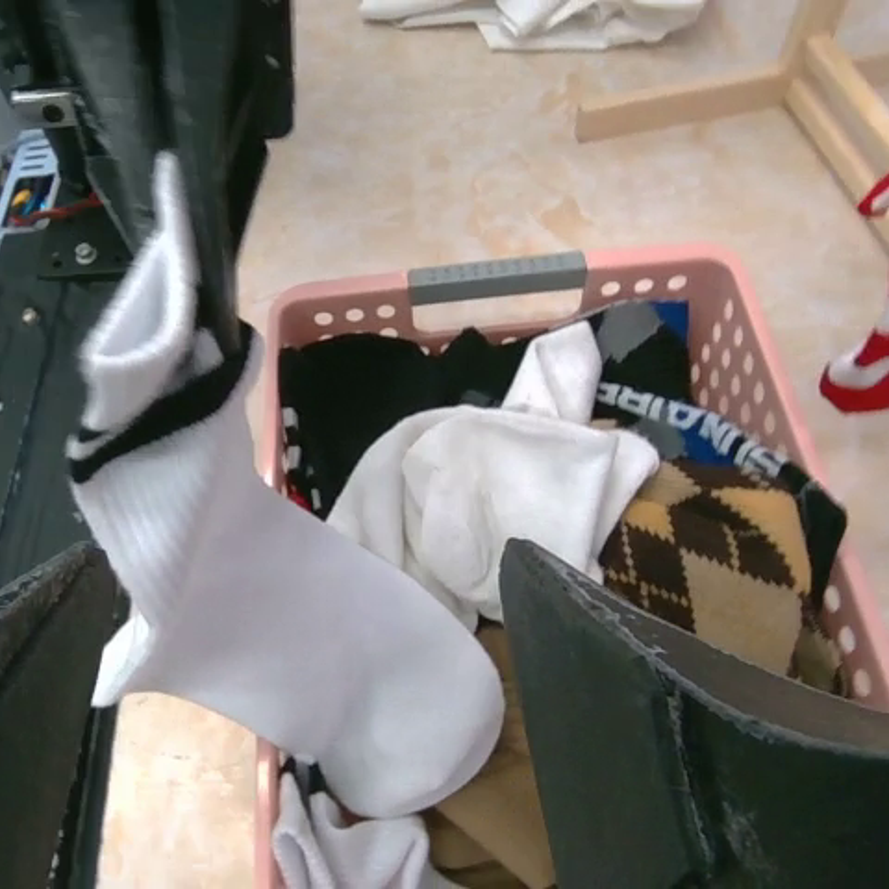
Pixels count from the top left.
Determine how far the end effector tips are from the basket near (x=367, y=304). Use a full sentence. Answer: The basket near (x=367, y=304) is located 242 mm from the end effector's fingertips.
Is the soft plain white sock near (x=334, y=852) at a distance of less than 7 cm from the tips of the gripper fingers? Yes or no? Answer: No.
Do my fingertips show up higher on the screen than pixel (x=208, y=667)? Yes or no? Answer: Yes.
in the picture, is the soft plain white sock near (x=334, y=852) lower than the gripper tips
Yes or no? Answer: Yes.
